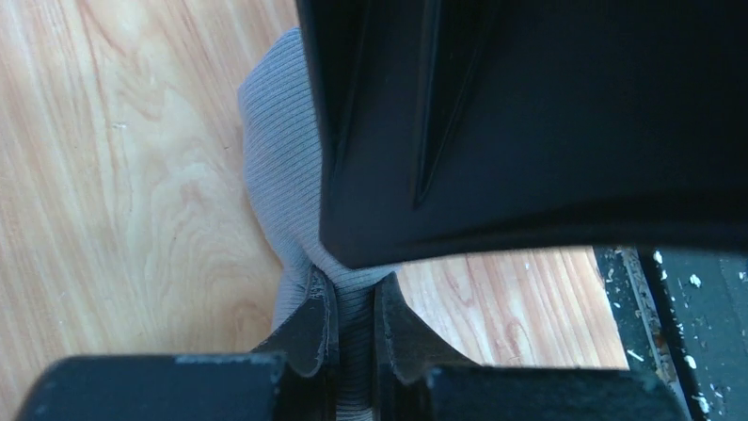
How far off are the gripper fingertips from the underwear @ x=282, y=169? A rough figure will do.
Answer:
~5 centimetres
